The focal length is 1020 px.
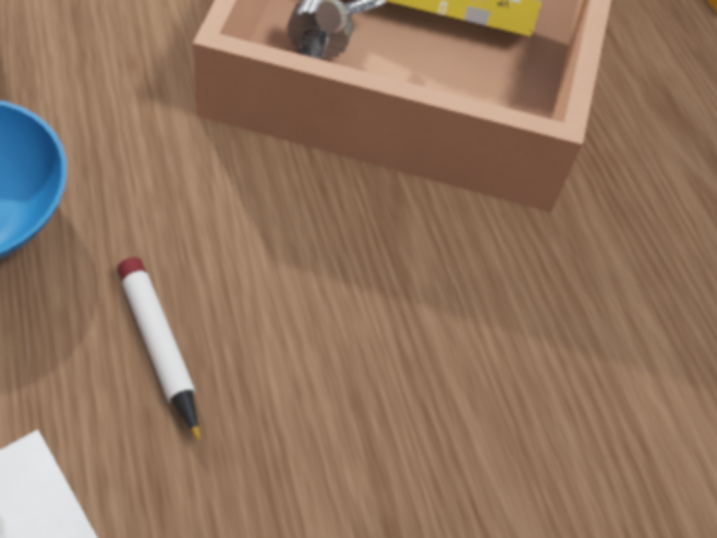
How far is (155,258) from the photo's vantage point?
66.3 cm

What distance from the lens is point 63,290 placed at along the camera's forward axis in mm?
643

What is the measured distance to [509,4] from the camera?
30.08 inches

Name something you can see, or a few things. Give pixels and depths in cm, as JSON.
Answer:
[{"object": "marker", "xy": [159, 339], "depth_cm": 61.3}]

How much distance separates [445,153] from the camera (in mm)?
694

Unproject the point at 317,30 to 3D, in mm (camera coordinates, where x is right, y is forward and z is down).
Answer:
(-30, 738, -175)

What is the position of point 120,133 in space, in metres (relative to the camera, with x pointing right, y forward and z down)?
(-0.171, 0.715, -0.097)

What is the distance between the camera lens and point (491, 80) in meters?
0.773

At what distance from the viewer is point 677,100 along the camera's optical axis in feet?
2.573

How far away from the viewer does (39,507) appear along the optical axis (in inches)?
21.75

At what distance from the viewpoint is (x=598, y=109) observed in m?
0.772
